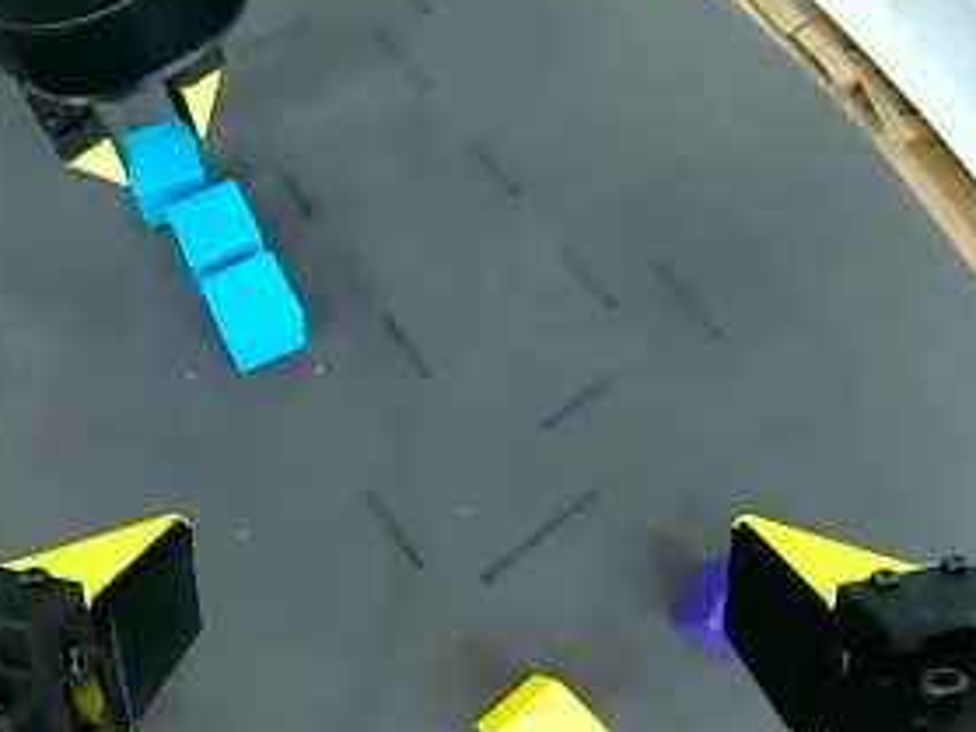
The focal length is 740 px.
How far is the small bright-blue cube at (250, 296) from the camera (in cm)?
27.5
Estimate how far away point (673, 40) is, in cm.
39.7
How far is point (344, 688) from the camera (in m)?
0.23
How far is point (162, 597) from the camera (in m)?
0.10
